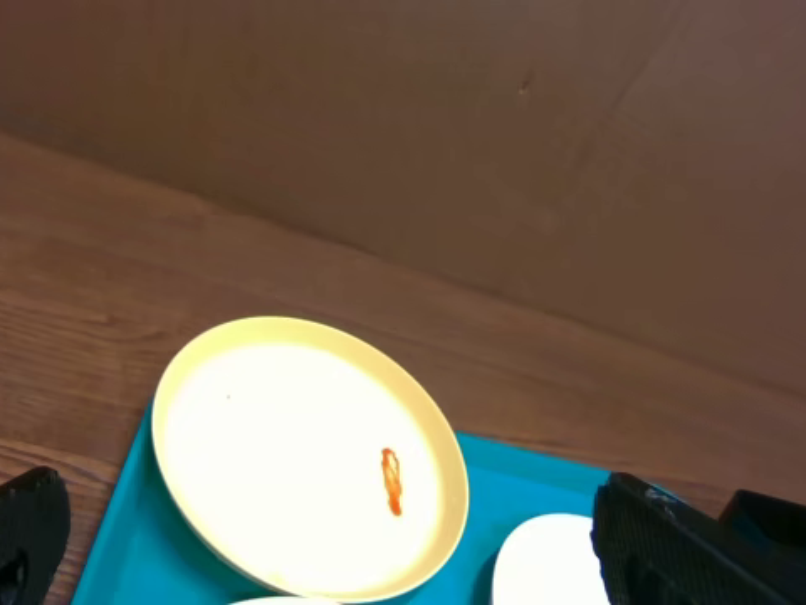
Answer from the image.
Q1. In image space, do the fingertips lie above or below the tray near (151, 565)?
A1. The fingertips appear above the tray near (151, 565) in the image.

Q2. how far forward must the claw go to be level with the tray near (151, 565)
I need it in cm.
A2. Around 9.4 centimetres to go.

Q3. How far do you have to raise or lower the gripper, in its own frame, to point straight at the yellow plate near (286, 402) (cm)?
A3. The up/down offset of the yellow plate near (286, 402) from the tool axis, in the gripper's frame, is 13.3 centimetres down.

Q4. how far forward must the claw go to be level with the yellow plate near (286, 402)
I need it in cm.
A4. Around 20.8 centimetres to go.

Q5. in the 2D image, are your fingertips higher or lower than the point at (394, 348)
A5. In the 2D image, the fingertips appear lower than the point at (394, 348).

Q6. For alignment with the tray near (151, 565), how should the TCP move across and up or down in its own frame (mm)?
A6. The sideways and vertical offset from the gripper's axis to the tray near (151, 565) is 80 millimetres left and 138 millimetres down.

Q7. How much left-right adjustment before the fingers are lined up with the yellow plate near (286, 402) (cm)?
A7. 2.8 centimetres left to line up with the yellow plate near (286, 402).

